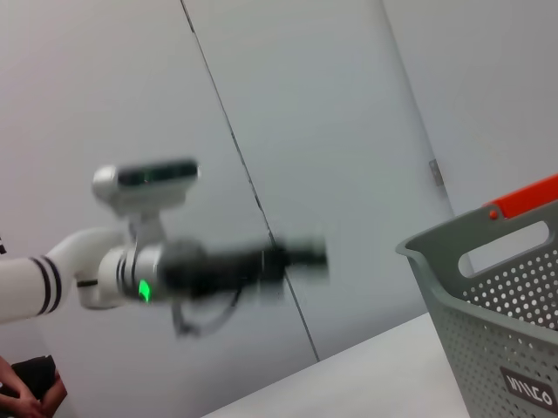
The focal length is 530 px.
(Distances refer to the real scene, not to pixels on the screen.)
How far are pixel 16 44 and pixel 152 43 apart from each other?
208 mm

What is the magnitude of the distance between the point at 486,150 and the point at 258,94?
35.8cm

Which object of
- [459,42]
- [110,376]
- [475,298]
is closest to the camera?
[475,298]

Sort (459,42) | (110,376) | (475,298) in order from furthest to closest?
(110,376) > (459,42) > (475,298)

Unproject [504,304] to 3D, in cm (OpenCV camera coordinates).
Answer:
(22.8, 9.8, 55.3)

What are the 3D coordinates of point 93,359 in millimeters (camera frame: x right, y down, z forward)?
(-314, 245, 877)

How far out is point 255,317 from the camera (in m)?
0.89

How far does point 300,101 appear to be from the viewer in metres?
0.86

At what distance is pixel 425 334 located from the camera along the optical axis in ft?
2.54

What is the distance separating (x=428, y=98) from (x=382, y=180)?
14.8 cm

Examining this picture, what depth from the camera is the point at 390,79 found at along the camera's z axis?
861mm

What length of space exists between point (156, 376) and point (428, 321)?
45.2 cm

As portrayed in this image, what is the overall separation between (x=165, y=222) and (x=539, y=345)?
64.1 cm

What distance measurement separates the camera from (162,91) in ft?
2.77

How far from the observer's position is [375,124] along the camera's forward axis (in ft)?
2.85

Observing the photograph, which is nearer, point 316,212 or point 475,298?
point 475,298

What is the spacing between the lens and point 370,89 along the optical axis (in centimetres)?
86.1

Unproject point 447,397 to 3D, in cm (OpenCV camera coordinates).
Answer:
(17.9, 20.6, 58.7)

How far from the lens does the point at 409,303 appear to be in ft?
2.95

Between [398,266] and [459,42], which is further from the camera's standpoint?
[398,266]

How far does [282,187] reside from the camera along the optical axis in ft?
2.85

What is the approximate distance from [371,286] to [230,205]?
27.5cm
